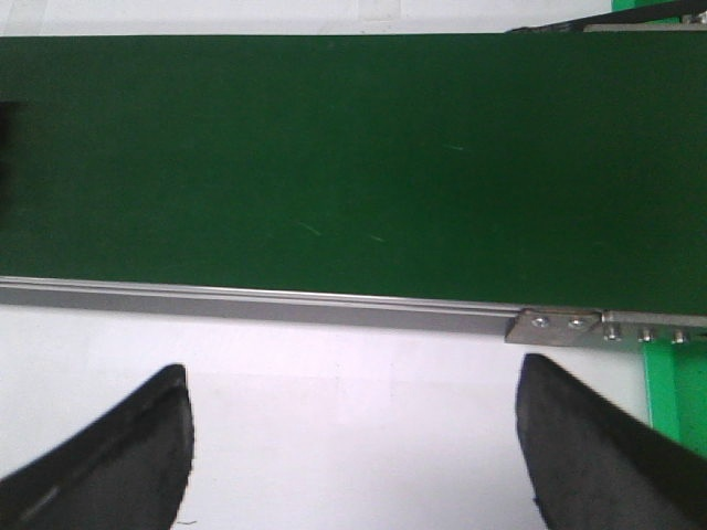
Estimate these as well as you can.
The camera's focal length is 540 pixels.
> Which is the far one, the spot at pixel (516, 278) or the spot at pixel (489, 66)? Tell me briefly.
The spot at pixel (489, 66).
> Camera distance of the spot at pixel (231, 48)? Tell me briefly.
Around 312 millimeters.
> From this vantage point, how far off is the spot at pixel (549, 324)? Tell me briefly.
Roughly 258 millimeters from the viewpoint.
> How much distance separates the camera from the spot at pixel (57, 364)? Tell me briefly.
I'd estimate 337 millimeters.
